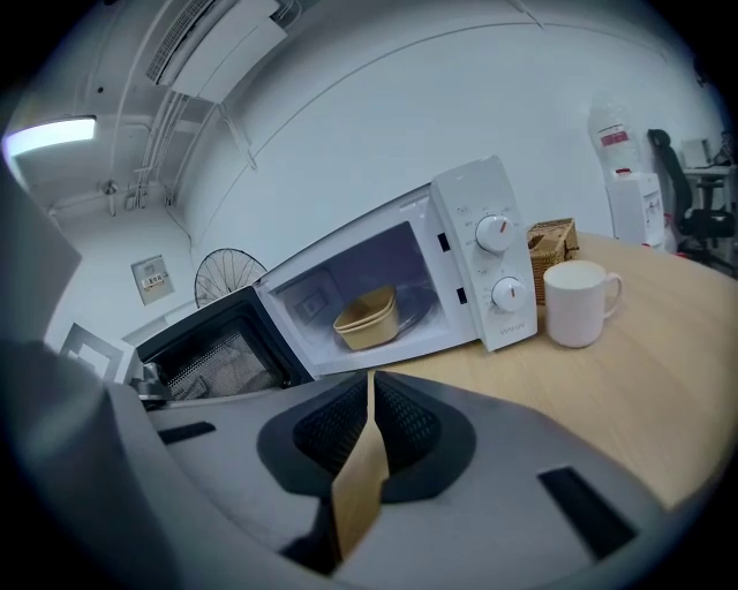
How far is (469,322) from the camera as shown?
0.831 ft

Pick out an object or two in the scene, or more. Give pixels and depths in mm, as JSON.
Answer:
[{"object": "container", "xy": [366, 319], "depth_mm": 290}]

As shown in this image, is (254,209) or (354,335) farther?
(254,209)

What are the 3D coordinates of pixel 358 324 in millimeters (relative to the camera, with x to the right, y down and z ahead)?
(-22, 57, 296)

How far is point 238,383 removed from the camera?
0.235 metres

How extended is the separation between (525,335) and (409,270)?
36.9 centimetres

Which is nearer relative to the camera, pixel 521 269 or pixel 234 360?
pixel 521 269

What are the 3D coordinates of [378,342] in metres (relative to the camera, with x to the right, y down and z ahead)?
(0.014, 0.093, 0.309)

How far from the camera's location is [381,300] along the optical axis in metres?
0.436

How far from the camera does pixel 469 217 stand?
0.174 m

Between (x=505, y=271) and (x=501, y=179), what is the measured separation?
0.357 feet

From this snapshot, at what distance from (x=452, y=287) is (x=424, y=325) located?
10.2cm

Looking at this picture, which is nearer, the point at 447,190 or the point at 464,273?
the point at 447,190

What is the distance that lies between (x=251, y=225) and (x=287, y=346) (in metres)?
1.571

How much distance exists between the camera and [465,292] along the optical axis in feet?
0.783

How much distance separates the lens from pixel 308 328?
0.425m

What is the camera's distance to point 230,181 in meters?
1.311

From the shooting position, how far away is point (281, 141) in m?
1.031
